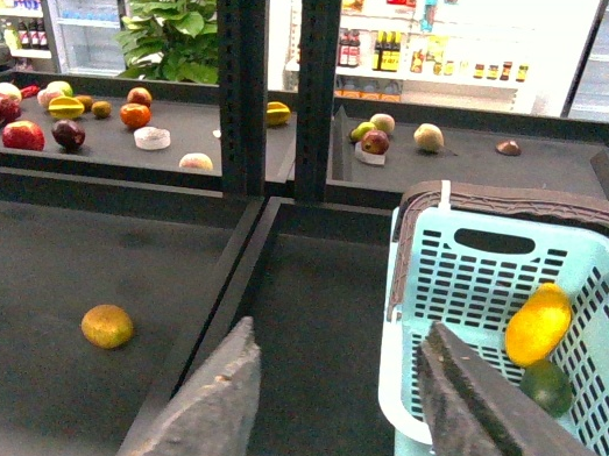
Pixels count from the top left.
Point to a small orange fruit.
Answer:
(x=108, y=326)
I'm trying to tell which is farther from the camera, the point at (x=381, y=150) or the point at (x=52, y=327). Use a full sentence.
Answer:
For the point at (x=381, y=150) versus the point at (x=52, y=327), the deeper object is the point at (x=381, y=150).
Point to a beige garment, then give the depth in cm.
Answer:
I can't spot any beige garment.
